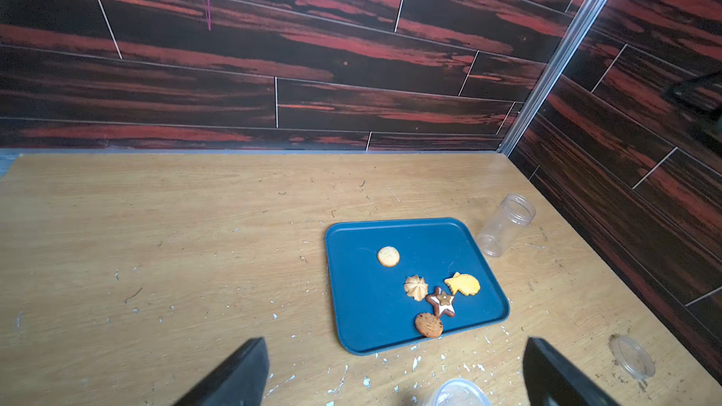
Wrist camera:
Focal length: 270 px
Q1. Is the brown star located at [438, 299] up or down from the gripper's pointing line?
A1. In the end effector's frame, pointing straight at the brown star located at [438, 299] requires the gripper to move down.

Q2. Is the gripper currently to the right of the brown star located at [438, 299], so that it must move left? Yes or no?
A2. No.

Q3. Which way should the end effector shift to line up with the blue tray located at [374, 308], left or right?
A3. In the photo, the blue tray located at [374, 308] is found to the left of the gripper.

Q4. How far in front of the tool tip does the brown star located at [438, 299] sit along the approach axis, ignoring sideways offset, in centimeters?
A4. Only counting the approach direction, the brown star located at [438, 299] is forward of the fingertip plane by 26.1 centimeters.

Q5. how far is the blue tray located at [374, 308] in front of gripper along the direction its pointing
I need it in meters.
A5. Moving straight along its axis, the tool tip reaches the level of the blue tray located at [374, 308] after 0.236 meters.

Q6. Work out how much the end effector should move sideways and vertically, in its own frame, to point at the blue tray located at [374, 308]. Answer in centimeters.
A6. In the gripper's own frame, pointing the fingers straight at the blue tray located at [374, 308] calls for a shift of 2.5 centimeters to the left and 23.8 centimeters down.

